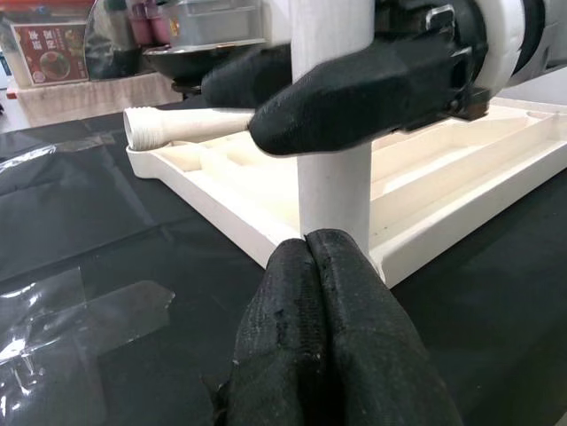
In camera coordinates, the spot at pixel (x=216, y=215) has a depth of 313 millimetres.
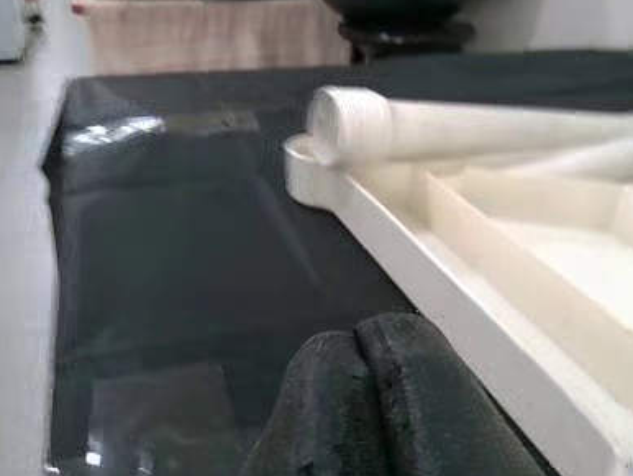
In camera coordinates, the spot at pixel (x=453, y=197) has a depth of 408 millimetres.
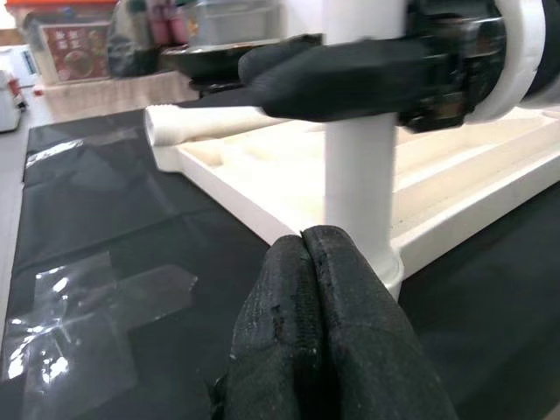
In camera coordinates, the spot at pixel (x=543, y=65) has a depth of 145 millimetres.
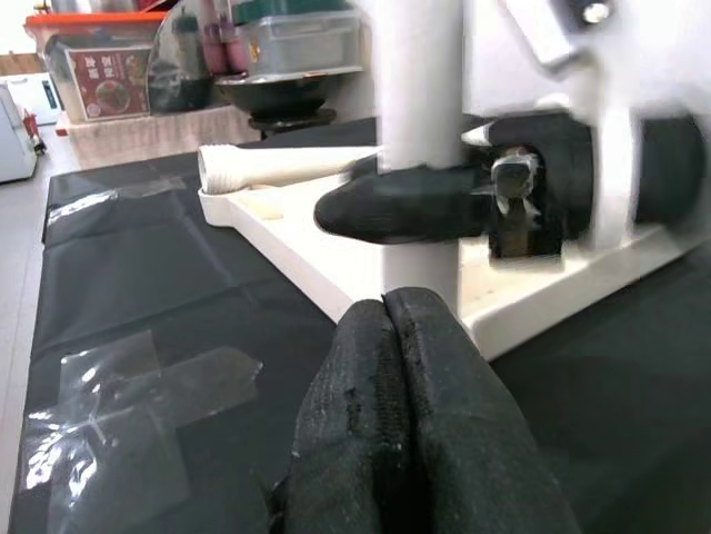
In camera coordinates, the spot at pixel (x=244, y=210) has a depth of 412 millimetres.
